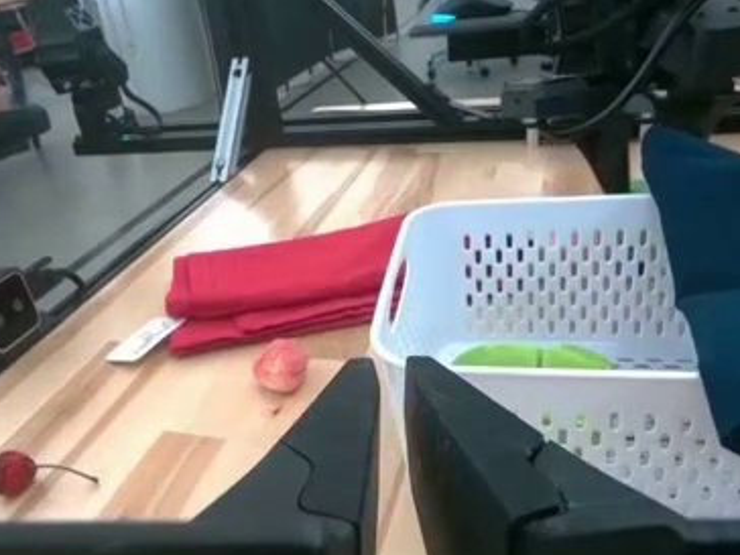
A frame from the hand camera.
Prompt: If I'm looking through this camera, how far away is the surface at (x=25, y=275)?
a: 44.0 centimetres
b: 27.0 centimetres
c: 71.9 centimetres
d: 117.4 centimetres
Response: a

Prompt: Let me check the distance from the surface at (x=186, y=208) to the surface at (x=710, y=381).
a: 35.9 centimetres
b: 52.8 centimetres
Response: b

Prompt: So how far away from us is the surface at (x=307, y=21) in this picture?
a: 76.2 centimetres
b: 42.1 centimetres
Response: a

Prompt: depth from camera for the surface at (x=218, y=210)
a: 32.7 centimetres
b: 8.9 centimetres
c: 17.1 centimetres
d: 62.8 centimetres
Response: d

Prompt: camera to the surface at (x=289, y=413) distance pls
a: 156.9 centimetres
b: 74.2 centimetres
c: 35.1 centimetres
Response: c

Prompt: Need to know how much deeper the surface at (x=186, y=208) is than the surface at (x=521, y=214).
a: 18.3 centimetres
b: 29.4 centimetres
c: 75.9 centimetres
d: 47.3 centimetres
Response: b

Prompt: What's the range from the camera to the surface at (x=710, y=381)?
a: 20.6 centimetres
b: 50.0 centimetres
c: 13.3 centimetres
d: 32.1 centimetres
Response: a

